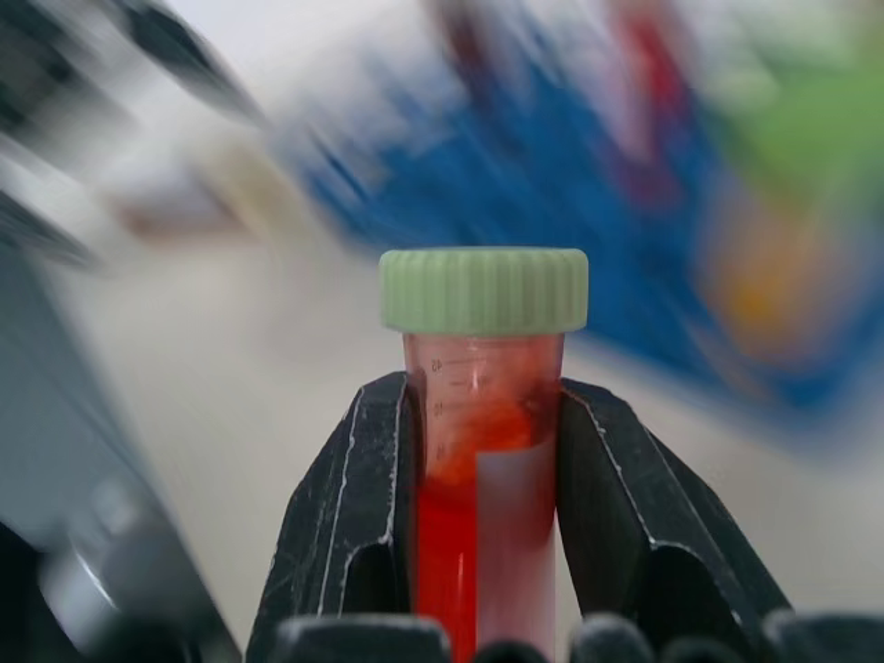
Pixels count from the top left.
Operator: What is the length of the cap at (x=437, y=290) at its widest or tallest, whichever is longer? Tell me briefly.
Robot: Estimated 3.1 centimetres.
Operator: will need to grip the cap at (x=437, y=290), how wide is it
Answer in a sentence.
Robot: My estimate is 1.2 centimetres.
Operator: Between the cap at (x=437, y=290) and the test tube at (x=484, y=316), what's the distance? Tell me briefly.
Robot: 0.8 centimetres
